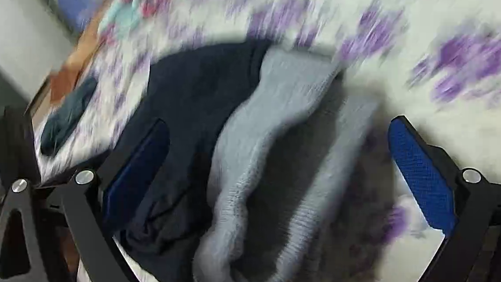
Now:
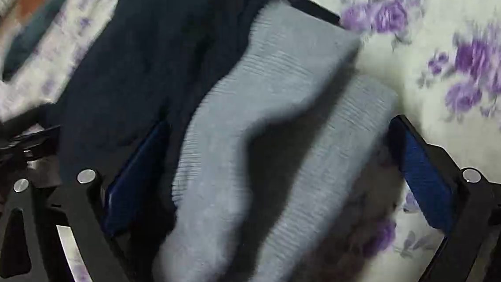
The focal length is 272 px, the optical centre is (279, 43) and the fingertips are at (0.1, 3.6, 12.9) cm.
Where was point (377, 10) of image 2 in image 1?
[367, 35]
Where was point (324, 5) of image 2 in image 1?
[324, 44]
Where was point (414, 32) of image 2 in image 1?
[400, 45]
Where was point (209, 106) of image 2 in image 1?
[225, 139]
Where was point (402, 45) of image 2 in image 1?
[389, 58]
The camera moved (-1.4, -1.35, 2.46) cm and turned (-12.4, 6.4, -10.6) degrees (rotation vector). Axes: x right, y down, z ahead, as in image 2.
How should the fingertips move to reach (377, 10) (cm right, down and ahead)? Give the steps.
Match in image 1: (367, 35)
Lens distortion: small
Without the rotation = (367, 35) rotated by (12.4, -6.4, 10.6) degrees = (342, -10)
Parallax in x = 342 - 377 = -35 px
Pixels from centre = 342 - 279 = 63 px
Depth = (focal length · move right - pixels from centre · move ahead) / parallax = (272 · (-1.4) - 63 · 2.46) / (-35) = (-380.8 - 154.98) / (-35) = -535.78 / (-35) = 15.3 cm
Right of the camera ≈ 5.8 cm
Down from the camera ≈ -2.0 cm
From the fingertips = (right, down, depth) - fingertips = (5.8, -2.0, 15.3) - (0.1, 3.6, 12.9) = (5.7, -5.6, 2.4) cm
Between the fingers? no
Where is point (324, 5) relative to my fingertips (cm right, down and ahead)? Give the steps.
Match in image 1: (324, 44)
Lens distortion: small
Without the rotation = (324, 44) rotated by (12.4, -6.4, 10.6) degrees = (298, -10)
Parallax in x = 298 - 324 = -26 px
Pixels from centre = 298 - 279 = 19 px
Depth = (focal length · move right - pixels from centre · move ahead) / parallax = (272 · (-1.4) - 19 · 2.46) / (-26) = (-380.8 - 46.74) / (-26) = -427.54 / (-26) = 16.4 cm
Right of the camera = (x - centre x) · depth / focal length = (324 - 279) · 16.4 / 272 = 2.7 cm
Down from the camera = (y - centre y) · depth / focal length = (5 - 43) · 16.4 / 272 = -2.3 cm
From the fingertips = (right, down, depth) - fingertips = (2.7, -2.3, 16.4) - (0.1, 3.6, 12.9) = (2.6, -5.9, 3.5) cm
Between the fingers? no
